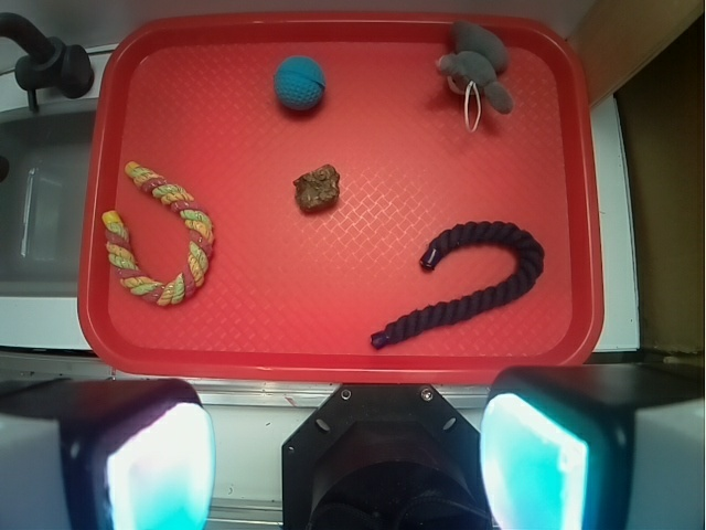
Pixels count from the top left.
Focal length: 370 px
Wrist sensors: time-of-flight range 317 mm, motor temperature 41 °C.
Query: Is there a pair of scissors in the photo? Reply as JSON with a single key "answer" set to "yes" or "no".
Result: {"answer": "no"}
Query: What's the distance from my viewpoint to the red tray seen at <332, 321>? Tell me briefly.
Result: It's about 29.5 centimetres away.
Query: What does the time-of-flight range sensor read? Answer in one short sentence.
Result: The time-of-flight range sensor reads 317 mm.
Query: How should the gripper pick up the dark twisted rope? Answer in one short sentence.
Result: Close the fingers across the rope near the middle of its curve and lift slowly, since it may bend and swing.
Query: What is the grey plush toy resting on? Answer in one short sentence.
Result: The grey plush toy is resting on the red tray.
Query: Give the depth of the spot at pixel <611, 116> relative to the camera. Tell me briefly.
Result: Approximately 30.9 centimetres.
